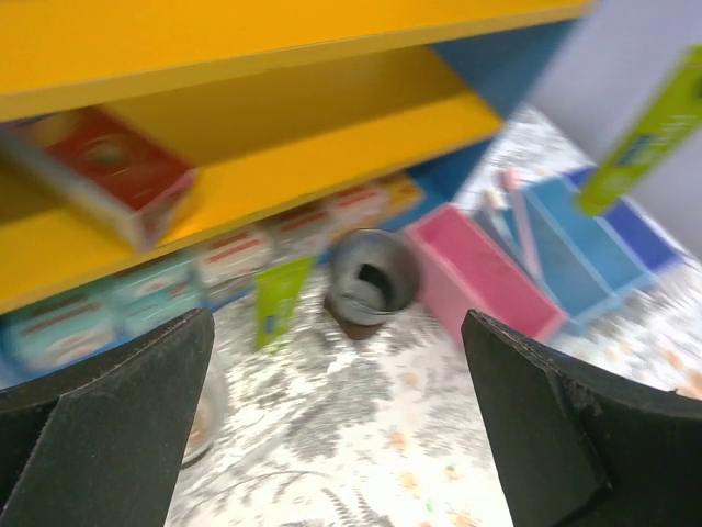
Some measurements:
* **the lime-green toothpaste tube at (x=674, y=114) lateral position vs fingertips:** right 8.1 inches
* **the pink bin at (x=466, y=271) left or right of hand:** right
* **the pink bin at (x=466, y=271) along-axis offset from fingertips:** 9.4 inches
